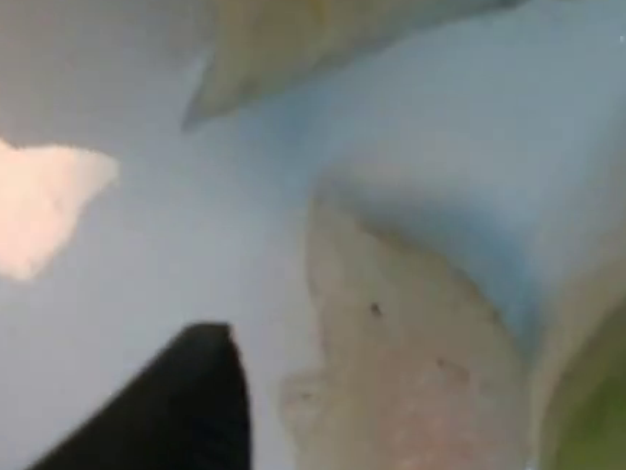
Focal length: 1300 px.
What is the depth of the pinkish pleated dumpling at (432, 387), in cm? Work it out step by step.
Real size ≈ 2.6 cm
Endpoints: (282, 387), (525, 387)
Apparent size = 525 - 282 = 243 px
Distance = focal length · real size / apparent size = 1300 · 2.6 / 243 = 13.9 cm
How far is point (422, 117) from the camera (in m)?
0.127
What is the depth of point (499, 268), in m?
0.136
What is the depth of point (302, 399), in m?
0.138
